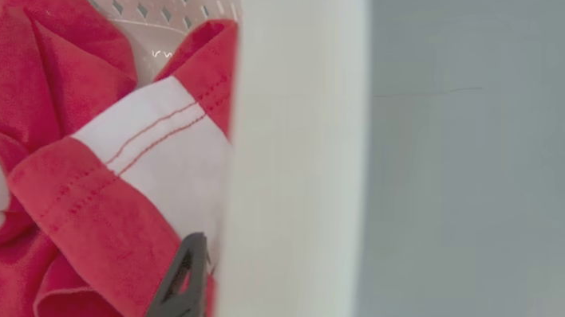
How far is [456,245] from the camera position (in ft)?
0.57

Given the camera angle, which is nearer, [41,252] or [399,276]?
[41,252]

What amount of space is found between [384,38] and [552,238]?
10.6 cm

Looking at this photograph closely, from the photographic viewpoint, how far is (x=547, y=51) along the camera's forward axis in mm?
175

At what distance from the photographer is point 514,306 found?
172 millimetres

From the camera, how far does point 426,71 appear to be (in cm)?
17.7

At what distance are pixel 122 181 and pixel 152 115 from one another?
0.02 metres

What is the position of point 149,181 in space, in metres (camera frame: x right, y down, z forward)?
(-0.034, 0.006, 0.096)

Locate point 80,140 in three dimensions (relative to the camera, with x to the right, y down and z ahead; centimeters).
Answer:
(-5.1, -0.5, 9.3)

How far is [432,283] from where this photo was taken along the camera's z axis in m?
0.17

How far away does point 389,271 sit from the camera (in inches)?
6.82

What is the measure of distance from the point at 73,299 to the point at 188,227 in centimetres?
4.9

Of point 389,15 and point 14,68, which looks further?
point 389,15

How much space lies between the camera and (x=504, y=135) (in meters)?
0.17

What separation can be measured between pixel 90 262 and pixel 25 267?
3.3 centimetres

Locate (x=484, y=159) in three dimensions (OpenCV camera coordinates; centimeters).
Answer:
(8.2, 0.1, 17.5)

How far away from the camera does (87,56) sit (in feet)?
0.45

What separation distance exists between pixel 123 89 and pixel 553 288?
18.6 centimetres

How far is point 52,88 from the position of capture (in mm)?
128

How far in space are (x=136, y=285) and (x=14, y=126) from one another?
0.07m

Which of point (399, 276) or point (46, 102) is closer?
point (46, 102)
